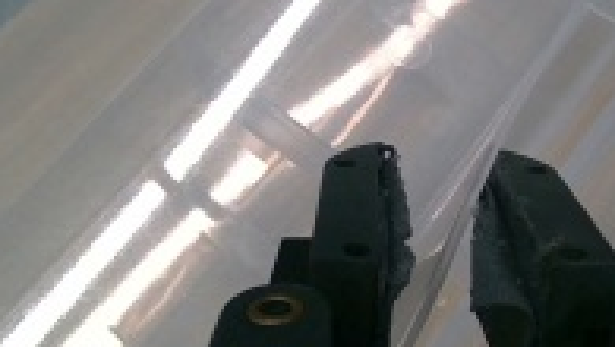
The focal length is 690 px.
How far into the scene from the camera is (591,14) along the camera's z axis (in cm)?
30.0

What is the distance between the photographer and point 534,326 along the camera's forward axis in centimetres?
7.6

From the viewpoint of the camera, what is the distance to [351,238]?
0.082 m

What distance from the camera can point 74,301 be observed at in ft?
0.917

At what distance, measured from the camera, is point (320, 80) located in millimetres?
303

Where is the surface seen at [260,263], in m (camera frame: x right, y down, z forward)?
(-0.018, 0.036, 0.276)

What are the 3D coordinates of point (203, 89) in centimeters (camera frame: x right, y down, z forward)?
(-4.5, -3.7, 30.8)

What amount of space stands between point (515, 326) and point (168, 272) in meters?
0.215

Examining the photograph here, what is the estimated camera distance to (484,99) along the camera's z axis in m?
0.291

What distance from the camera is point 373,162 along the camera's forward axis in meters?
0.105

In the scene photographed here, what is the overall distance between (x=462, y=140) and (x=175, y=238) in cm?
12.5

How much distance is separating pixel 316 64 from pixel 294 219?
0.072 metres

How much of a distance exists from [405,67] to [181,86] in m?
0.099

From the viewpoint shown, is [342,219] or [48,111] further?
[48,111]

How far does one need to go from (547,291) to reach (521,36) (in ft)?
0.814

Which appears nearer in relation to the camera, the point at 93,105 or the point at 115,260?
the point at 115,260

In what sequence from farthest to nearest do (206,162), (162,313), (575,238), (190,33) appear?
(190,33), (206,162), (162,313), (575,238)

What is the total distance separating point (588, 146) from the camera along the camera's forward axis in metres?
0.280

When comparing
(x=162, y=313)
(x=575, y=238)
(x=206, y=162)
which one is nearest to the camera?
(x=575, y=238)

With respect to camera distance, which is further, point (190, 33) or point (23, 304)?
point (190, 33)

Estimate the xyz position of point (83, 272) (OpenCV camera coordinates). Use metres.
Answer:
(-0.088, 0.040, 0.283)

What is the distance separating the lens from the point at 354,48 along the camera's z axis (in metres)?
0.307

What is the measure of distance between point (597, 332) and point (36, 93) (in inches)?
11.53
